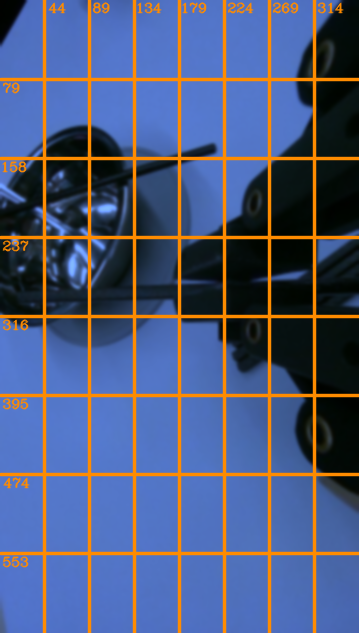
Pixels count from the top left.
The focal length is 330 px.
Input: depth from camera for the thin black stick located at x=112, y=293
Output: approx. 4.6 inches
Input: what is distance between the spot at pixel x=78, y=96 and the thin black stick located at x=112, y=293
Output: approx. 11.6 inches
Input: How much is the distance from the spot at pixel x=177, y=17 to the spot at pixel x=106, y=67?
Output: approx. 3.0 inches
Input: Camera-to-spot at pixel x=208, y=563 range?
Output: approx. 6.8 inches
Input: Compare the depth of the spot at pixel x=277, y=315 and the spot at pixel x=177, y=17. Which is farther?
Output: the spot at pixel x=177, y=17
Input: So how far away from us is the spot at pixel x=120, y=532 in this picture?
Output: approx. 8.0 inches
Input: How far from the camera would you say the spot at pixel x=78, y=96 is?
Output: approx. 12.3 inches
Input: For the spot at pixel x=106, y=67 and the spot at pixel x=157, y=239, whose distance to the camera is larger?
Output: the spot at pixel x=106, y=67
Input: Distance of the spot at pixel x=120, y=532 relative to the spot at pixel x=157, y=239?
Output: approx. 7.5 inches
